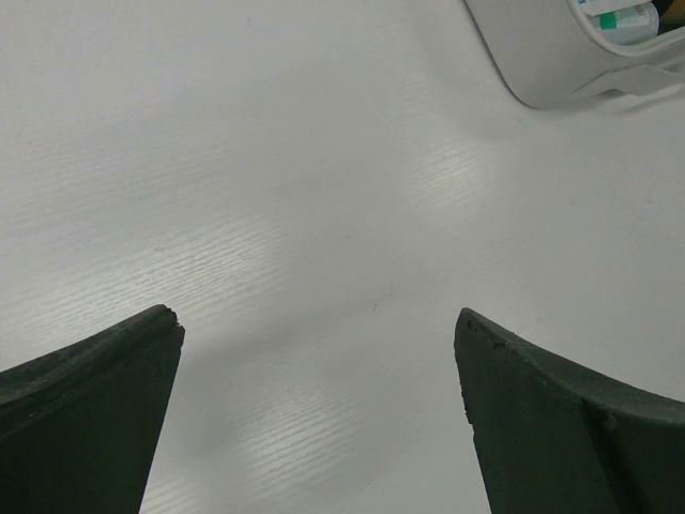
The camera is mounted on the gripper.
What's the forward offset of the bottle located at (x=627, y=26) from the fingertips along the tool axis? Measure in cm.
Looks like 26.0 cm.
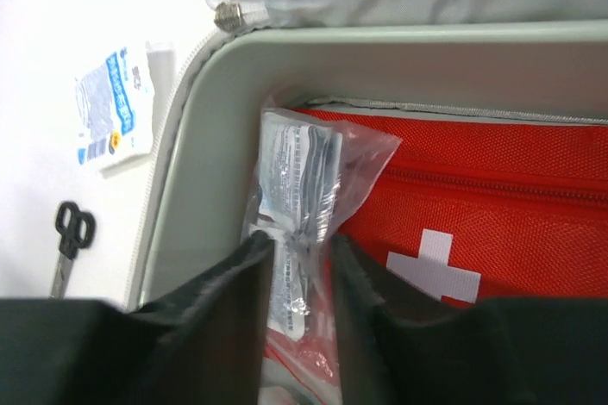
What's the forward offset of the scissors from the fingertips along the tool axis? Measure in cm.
Looks like 11.9 cm.
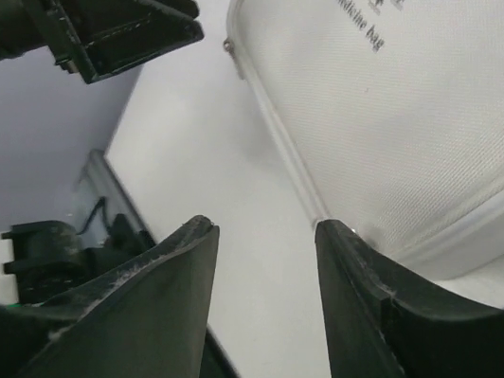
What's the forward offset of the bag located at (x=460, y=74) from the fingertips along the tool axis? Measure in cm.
Looks like 6.5 cm.
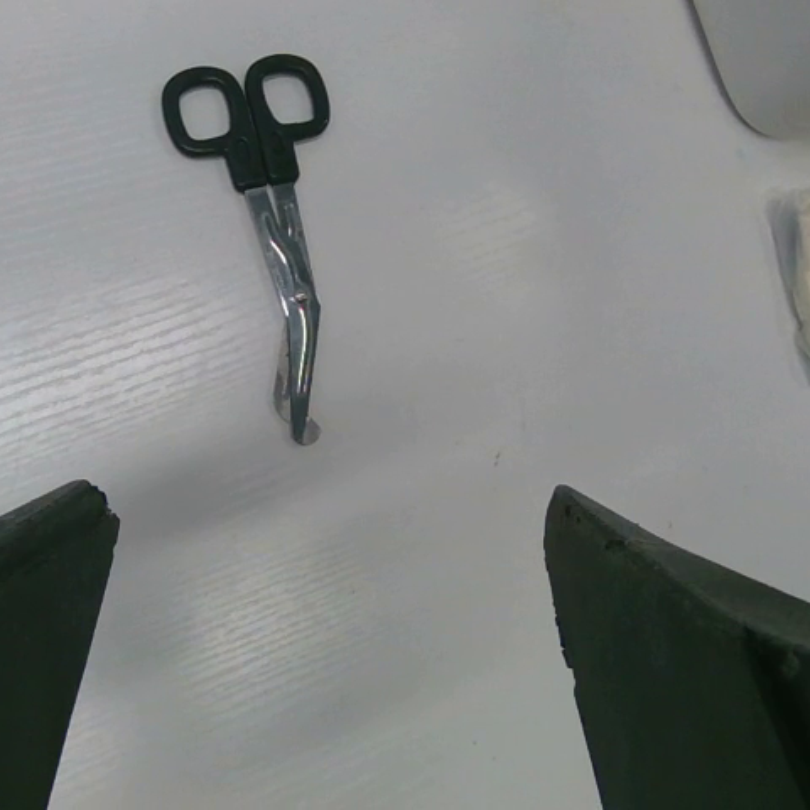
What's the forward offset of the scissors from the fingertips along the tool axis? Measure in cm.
Looks like 16.8 cm.
